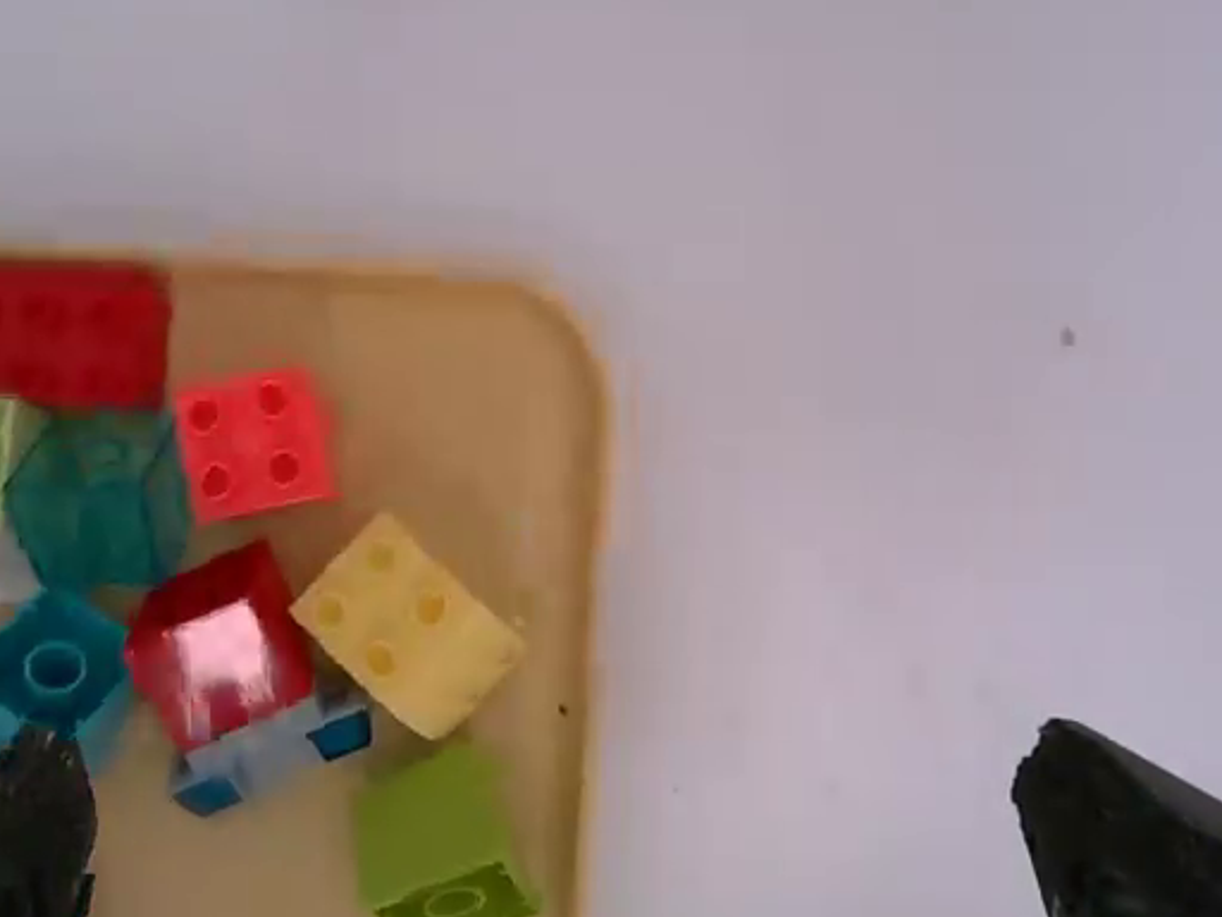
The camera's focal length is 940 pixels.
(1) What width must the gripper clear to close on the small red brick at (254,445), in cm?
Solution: 3.5 centimeters
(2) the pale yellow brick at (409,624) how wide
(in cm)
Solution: 3.3 centimeters
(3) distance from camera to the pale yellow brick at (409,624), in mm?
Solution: 215 millimeters
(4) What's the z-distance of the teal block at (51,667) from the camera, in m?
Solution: 0.213 meters
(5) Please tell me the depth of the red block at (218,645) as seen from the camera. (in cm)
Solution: 20.9 centimeters
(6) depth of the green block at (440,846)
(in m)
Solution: 0.203 meters
